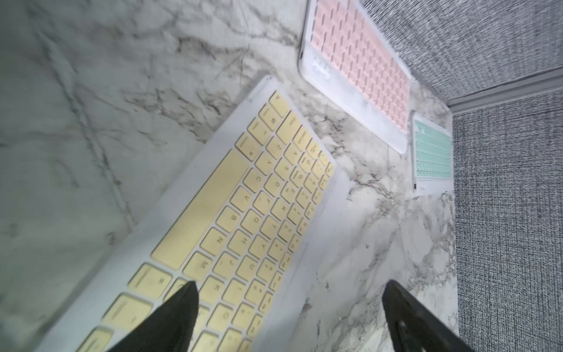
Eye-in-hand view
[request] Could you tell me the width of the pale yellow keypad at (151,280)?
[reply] ~0.7 inches
